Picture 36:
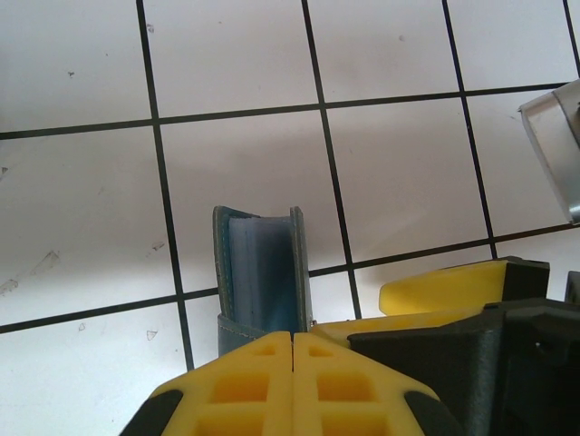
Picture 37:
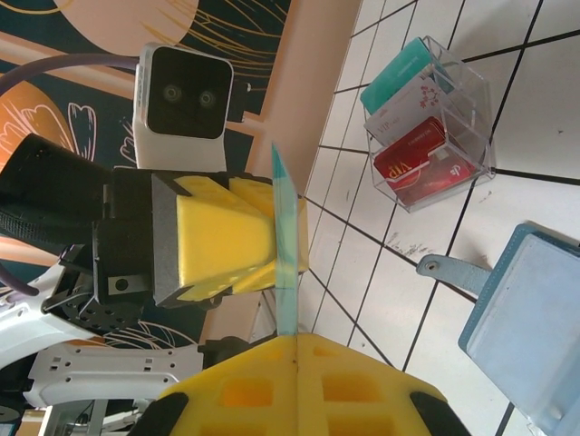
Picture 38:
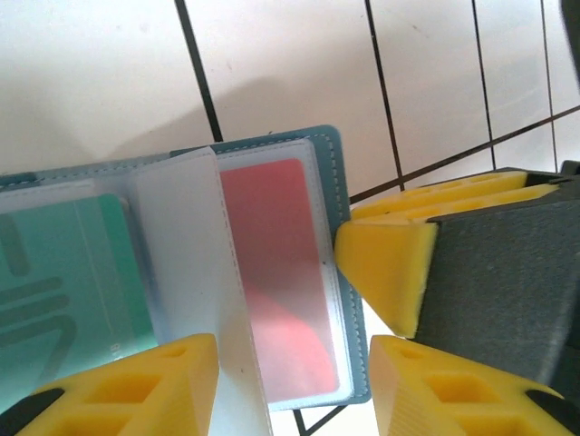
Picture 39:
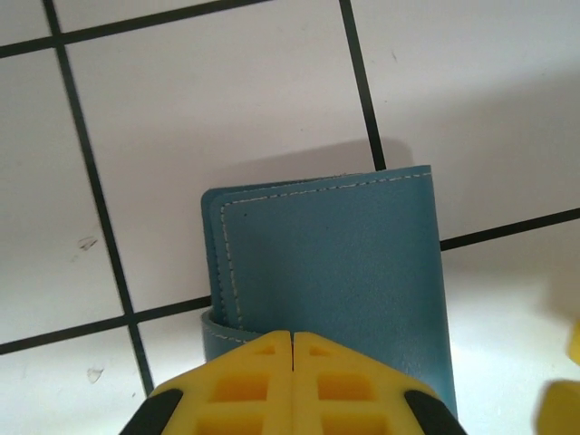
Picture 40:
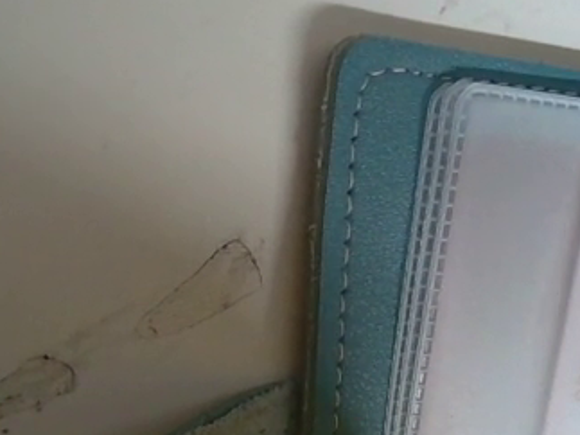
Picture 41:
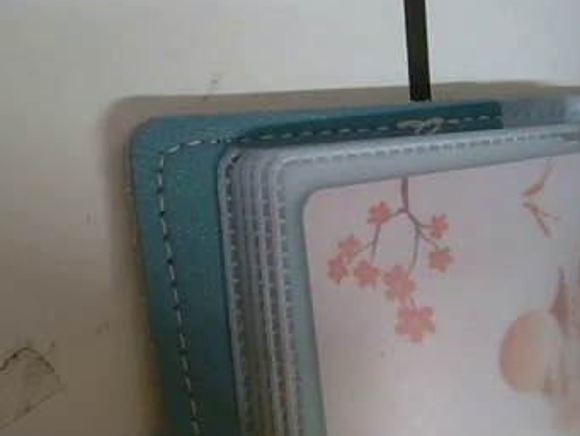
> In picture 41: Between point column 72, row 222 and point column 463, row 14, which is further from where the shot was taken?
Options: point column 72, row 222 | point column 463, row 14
point column 463, row 14
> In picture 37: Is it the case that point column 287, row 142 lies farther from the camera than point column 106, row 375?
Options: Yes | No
Yes
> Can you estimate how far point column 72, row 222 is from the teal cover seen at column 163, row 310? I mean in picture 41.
1.5cm
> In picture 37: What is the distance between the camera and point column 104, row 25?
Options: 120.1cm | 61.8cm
61.8cm
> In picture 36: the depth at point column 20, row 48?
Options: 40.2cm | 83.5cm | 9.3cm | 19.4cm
19.4cm
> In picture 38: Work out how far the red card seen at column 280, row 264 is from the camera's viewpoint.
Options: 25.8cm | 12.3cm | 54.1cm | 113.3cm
12.3cm
